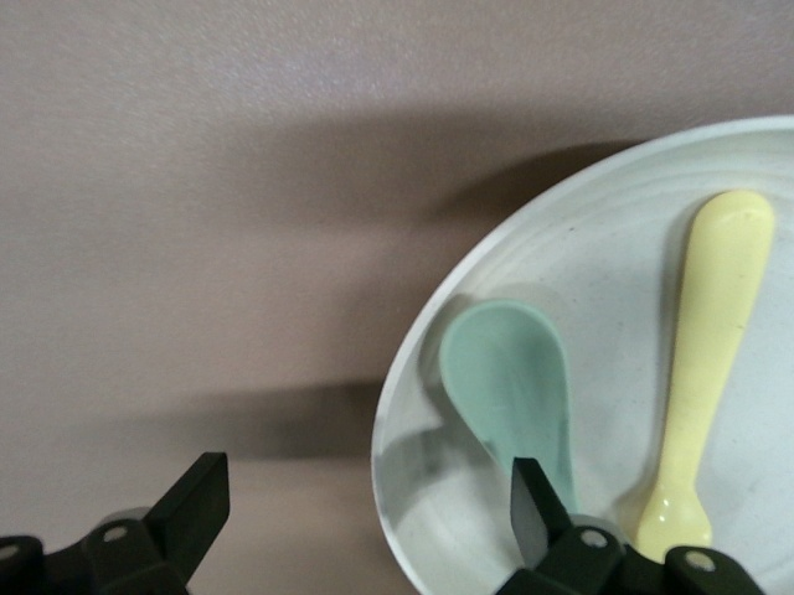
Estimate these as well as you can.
- Hey, can you tell me if the spoon at column 500, row 356 is wider than 2 inches? Reply YES or NO.
- NO
- Which way, up or down in the image, would the plate at column 591, row 253 have to slide to end up at the spoon at column 500, row 356?
- down
- which way should the plate at column 591, row 253 move sideways to be horizontally centered in the image? one word please.
- left
